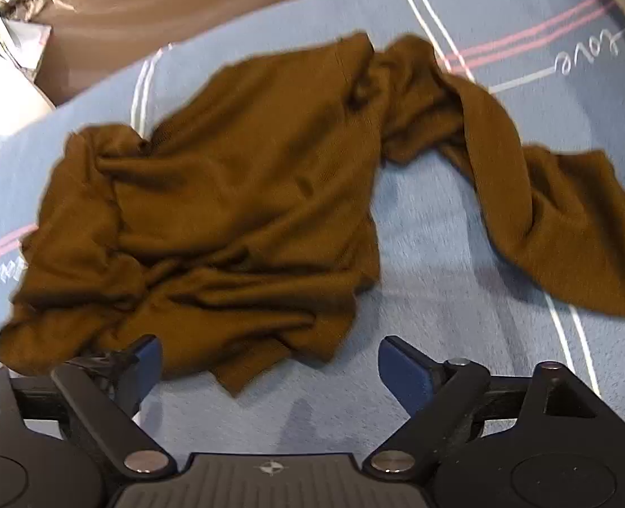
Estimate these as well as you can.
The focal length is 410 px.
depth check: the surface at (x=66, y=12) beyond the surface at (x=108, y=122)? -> yes
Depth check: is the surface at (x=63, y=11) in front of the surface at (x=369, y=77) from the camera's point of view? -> no
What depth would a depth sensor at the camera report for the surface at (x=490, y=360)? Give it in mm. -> I'd estimate 214 millimetres.
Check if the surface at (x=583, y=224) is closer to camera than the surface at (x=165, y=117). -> yes
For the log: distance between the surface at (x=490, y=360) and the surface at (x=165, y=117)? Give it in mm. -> roughly 318 millimetres
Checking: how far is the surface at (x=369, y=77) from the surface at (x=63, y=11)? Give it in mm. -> Somewhere around 1000 millimetres.
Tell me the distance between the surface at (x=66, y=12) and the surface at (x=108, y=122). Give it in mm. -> About 778 millimetres apart.
